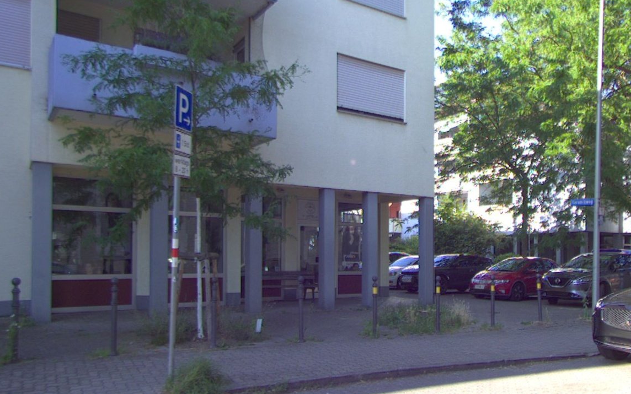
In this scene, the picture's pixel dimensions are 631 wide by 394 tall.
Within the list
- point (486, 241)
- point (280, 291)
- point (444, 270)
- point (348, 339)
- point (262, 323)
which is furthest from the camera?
point (486, 241)

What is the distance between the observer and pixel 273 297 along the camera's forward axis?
14684 mm

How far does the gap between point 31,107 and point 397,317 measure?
297 inches

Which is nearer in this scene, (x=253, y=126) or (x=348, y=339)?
(x=348, y=339)

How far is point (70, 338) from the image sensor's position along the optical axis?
9200mm

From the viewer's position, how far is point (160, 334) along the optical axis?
879 centimetres

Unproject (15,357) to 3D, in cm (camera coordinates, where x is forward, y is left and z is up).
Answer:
(777, 420, -219)

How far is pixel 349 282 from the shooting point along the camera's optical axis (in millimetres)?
15941

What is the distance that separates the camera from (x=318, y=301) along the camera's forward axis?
1307cm

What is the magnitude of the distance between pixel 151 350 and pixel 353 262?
9013 mm

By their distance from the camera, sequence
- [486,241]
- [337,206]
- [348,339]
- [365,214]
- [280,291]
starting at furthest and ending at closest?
1. [486,241]
2. [337,206]
3. [280,291]
4. [365,214]
5. [348,339]

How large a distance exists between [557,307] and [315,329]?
26.4 feet

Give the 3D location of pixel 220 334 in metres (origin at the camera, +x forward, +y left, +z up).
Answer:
(8.87, 1.55, -2.18)

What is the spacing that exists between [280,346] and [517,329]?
201 inches

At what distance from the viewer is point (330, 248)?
50.9ft

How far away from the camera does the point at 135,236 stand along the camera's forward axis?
12.3m

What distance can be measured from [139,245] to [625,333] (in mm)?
9713

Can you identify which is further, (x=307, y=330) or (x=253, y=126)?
(x=253, y=126)

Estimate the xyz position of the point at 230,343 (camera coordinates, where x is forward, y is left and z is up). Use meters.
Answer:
(8.72, 1.37, -2.28)

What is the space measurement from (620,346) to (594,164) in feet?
18.7

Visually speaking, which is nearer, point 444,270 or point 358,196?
point 358,196

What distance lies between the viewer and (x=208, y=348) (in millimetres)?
8263

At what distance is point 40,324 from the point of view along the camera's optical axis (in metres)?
10.0
